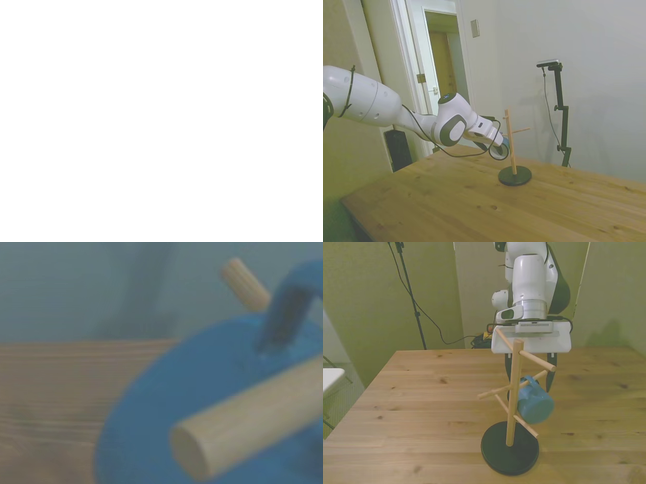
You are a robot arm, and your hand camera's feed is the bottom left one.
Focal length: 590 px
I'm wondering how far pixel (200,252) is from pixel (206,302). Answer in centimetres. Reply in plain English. The distance of pixel (206,302) from pixel (200,252) is about 9.7 centimetres.
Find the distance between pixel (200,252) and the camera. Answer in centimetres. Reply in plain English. In this image, the depth of pixel (200,252) is roughly 87.9 centimetres.
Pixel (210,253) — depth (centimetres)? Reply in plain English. The distance between the lens and pixel (210,253) is 88.2 centimetres.
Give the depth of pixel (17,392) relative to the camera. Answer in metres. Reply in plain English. The range from the camera to pixel (17,392) is 0.393 metres.
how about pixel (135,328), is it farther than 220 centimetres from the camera No
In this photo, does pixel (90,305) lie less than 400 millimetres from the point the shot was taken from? No
